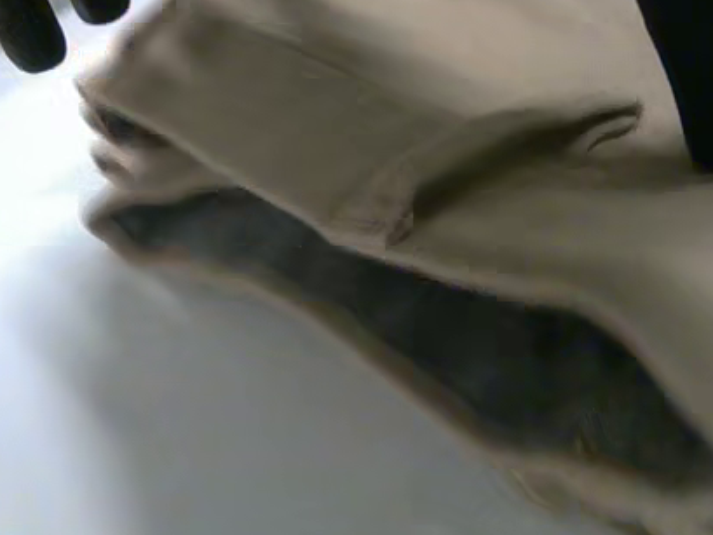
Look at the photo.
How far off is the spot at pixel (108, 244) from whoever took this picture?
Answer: Estimated at 21.3 centimetres.
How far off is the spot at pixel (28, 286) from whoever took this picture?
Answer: Estimated at 21.0 centimetres.
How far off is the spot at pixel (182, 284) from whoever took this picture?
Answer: Estimated at 19.8 centimetres.
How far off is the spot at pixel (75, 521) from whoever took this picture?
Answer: Estimated at 14.7 centimetres.
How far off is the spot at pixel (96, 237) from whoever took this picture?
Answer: Estimated at 21.9 centimetres.
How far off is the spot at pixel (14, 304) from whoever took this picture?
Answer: Estimated at 20.4 centimetres.
